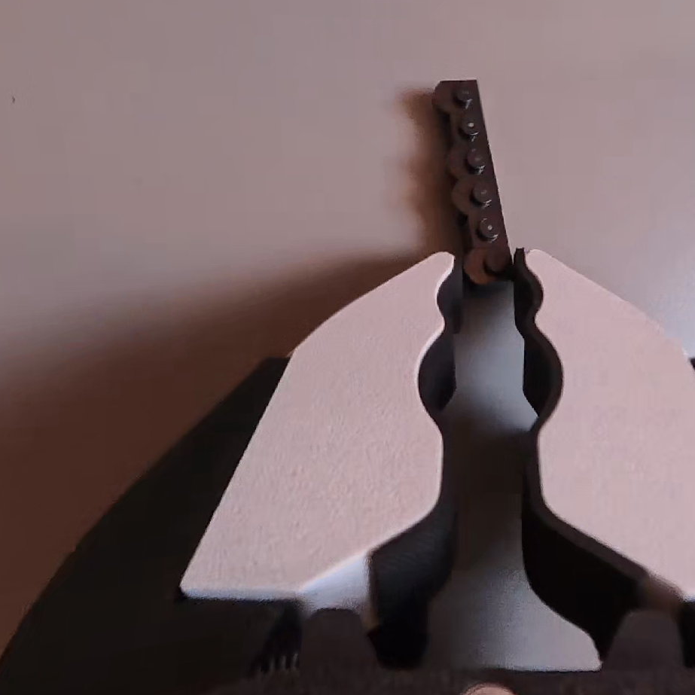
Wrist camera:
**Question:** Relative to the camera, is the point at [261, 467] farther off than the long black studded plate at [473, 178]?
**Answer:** no

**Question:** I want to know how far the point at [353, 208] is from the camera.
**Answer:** 14.8 cm

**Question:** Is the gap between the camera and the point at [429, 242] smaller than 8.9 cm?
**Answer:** no

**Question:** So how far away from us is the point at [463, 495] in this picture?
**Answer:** 14.7 cm

